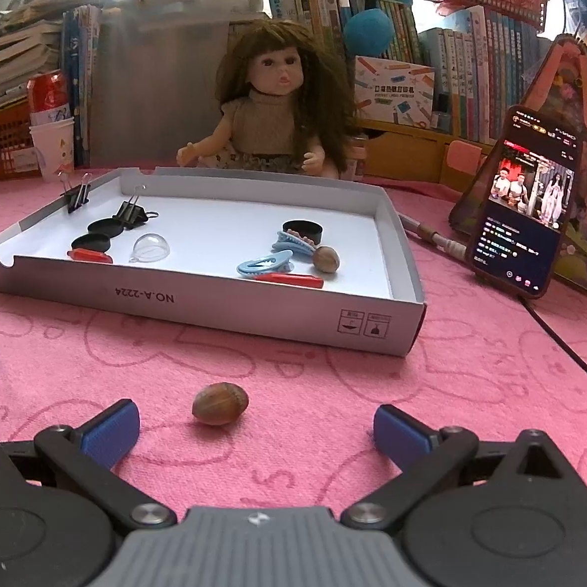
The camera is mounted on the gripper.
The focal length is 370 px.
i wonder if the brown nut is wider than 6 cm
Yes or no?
No
